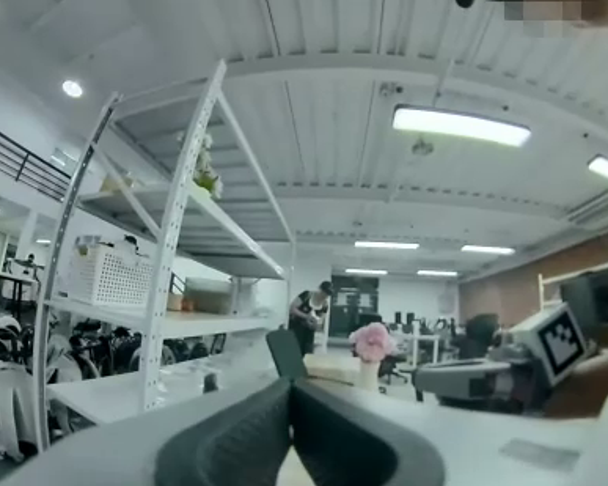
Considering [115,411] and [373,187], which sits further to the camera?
[373,187]

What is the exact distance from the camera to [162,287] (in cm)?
55.1

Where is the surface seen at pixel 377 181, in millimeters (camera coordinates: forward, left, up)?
(3221, -1023, 854)

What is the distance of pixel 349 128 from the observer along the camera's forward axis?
2332 mm

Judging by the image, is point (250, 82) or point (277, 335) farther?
point (250, 82)

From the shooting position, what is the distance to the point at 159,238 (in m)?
0.575

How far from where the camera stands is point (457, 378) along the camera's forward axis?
187 millimetres

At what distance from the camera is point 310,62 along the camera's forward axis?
153.5 centimetres

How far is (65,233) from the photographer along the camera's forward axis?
68.4 cm

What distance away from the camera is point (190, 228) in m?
1.092

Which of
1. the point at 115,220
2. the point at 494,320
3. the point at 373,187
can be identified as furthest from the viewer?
the point at 373,187

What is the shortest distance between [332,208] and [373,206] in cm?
68.6

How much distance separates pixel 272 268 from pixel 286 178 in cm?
188.5

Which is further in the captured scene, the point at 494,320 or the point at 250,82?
the point at 250,82

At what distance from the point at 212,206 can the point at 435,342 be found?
17.765 feet

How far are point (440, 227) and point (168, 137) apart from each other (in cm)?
471.2

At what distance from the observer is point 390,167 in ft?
9.515

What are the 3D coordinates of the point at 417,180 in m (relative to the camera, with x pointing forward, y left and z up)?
(3.084, -1.540, 0.868)

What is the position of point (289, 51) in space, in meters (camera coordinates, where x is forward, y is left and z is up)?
(1.566, 0.083, 1.473)

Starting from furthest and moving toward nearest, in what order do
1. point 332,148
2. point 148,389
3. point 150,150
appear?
point 332,148 > point 150,150 > point 148,389

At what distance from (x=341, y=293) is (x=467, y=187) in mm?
3065

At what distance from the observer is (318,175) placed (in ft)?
10.496

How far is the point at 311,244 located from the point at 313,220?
63.3 cm
